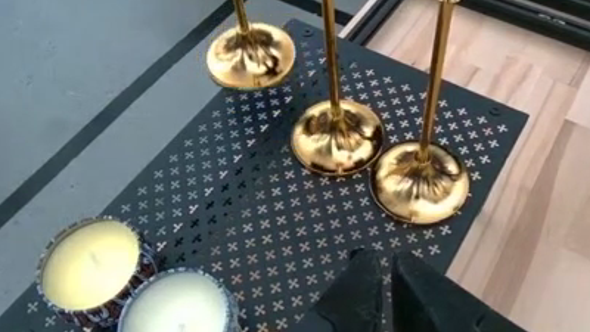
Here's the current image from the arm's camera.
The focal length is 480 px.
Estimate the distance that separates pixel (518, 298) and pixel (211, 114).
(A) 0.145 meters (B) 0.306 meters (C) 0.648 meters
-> B
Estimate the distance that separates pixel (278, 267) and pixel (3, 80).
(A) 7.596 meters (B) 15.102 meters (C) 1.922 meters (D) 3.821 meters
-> C
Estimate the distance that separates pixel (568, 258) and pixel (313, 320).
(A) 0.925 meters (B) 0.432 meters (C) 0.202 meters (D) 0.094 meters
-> B
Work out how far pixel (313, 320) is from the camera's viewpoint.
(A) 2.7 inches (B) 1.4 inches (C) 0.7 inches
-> A
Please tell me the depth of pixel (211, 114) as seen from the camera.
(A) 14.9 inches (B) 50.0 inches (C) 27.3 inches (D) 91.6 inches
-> A
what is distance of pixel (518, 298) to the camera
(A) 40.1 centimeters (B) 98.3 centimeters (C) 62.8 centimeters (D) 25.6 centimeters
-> A
